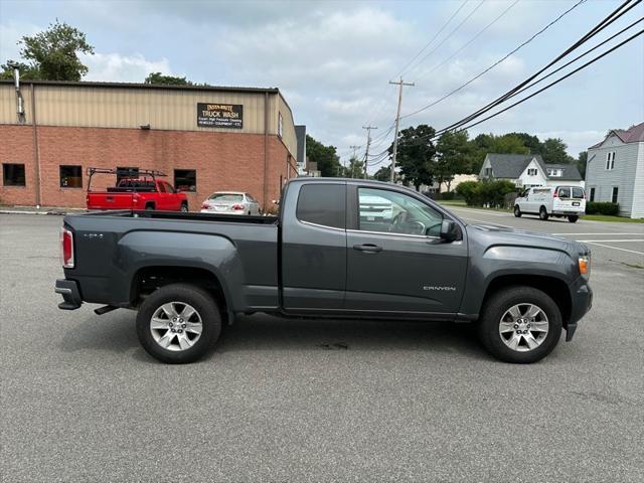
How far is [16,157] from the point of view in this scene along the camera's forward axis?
24.8 m

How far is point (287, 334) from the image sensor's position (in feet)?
17.8

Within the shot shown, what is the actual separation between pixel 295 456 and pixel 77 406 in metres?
1.82

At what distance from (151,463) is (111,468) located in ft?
0.76

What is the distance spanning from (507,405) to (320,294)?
1.90 metres

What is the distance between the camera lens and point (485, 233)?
462cm

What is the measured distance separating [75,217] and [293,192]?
6.97 feet

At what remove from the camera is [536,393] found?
13.0 ft

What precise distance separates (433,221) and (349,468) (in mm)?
2619

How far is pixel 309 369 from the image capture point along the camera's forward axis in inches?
173

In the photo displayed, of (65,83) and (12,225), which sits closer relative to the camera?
(12,225)

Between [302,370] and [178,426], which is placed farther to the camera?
[302,370]

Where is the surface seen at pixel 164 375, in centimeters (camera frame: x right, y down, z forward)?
(-143, 122, 420)

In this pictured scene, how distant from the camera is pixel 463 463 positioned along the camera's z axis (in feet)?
9.68

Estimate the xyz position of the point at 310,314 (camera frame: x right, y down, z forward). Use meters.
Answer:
(-0.12, 0.73, 4.63)

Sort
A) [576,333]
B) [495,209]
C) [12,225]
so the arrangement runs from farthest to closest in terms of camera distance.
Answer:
[495,209]
[12,225]
[576,333]

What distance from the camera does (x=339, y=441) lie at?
3164mm

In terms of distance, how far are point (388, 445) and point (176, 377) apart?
6.71ft

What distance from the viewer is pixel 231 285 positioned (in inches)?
175

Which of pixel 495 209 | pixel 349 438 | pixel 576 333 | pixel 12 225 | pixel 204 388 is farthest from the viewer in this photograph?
pixel 495 209

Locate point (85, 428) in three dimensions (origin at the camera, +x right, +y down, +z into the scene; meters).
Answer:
(-1.67, 1.32, 3.25)

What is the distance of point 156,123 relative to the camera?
24547 millimetres

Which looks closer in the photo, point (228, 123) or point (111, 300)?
point (111, 300)
